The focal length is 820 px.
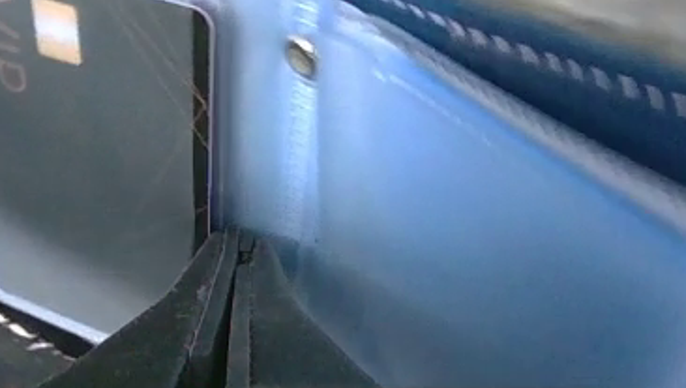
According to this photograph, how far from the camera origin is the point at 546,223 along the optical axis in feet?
0.372

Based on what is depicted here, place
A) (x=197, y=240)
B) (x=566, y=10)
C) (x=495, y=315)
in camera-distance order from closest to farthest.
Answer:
(x=566, y=10) → (x=495, y=315) → (x=197, y=240)

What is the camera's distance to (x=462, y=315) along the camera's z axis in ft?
0.422

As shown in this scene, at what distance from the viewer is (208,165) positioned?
134mm

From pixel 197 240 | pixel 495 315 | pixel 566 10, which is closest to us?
pixel 566 10

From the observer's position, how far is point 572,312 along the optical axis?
0.385 feet

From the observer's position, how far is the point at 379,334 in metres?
0.140

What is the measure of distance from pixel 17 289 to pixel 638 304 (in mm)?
129

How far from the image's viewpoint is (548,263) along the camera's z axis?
0.381 ft

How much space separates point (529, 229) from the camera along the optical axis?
0.115 meters

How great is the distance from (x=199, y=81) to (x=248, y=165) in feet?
0.056

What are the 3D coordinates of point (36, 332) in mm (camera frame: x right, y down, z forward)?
(-82, 37, 213)

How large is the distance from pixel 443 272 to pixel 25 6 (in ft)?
0.258

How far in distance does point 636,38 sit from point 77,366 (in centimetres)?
7.6

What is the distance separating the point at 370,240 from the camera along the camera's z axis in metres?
0.131

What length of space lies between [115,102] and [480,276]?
0.065 metres

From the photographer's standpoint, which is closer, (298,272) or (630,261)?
(630,261)

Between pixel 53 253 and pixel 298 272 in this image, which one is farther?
pixel 53 253

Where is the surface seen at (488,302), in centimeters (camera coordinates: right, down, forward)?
(2.1, 1.6, 12.4)

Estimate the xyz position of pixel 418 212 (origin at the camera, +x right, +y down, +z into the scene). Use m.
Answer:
(0.011, 0.003, 0.123)

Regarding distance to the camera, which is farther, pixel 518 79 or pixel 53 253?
pixel 53 253

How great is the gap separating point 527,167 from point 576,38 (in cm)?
1.8

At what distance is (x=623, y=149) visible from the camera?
107mm
